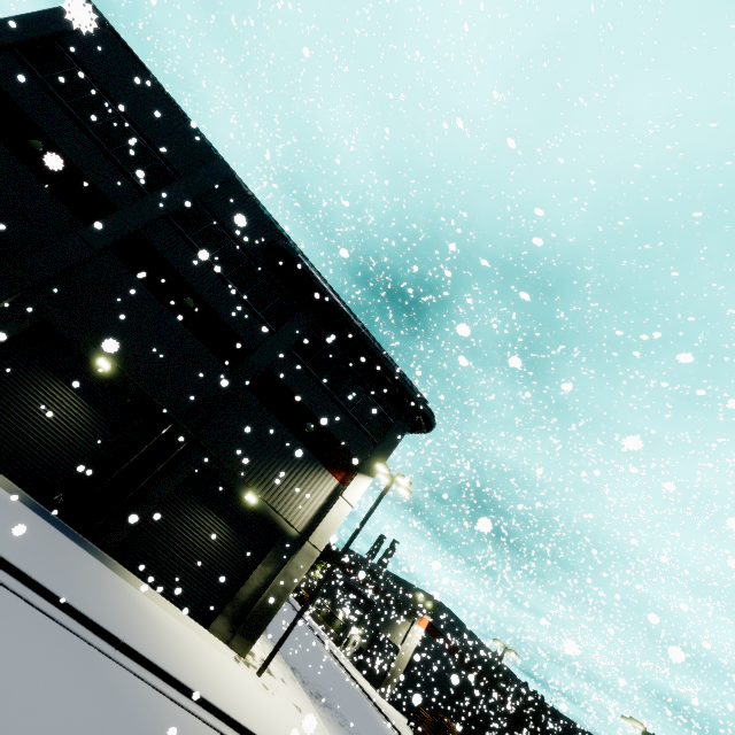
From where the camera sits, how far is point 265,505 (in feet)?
54.8

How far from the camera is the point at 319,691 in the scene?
2145 centimetres

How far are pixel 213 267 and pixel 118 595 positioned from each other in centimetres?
1313

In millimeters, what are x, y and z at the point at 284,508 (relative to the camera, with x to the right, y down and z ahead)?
(-3873, 6544, 17094)

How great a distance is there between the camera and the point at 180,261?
16.5 metres

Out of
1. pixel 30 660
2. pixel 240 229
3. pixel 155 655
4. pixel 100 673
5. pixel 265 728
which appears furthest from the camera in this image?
pixel 240 229

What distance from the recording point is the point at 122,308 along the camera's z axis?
49.6ft

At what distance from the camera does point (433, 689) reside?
40594mm

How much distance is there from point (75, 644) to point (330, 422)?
478 inches

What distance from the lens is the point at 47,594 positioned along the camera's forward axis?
28.5 feet

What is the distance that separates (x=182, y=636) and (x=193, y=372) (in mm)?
9659

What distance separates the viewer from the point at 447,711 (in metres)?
41.0

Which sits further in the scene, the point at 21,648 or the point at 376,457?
the point at 376,457

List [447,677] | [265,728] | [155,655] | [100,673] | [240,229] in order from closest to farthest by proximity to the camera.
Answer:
[100,673], [155,655], [265,728], [240,229], [447,677]

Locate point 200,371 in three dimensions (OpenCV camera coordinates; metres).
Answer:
(-7.37, 0.18, 16.22)

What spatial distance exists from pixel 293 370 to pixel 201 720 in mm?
12654

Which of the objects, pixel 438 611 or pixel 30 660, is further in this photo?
pixel 438 611

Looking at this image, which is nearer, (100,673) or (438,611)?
(100,673)

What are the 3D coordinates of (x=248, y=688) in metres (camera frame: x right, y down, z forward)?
(-4.14, 11.18, 12.80)

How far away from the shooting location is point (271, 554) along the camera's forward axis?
54.1 ft

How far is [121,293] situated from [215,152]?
333 inches

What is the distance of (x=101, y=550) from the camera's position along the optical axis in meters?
13.4

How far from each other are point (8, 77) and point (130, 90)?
4.18 meters
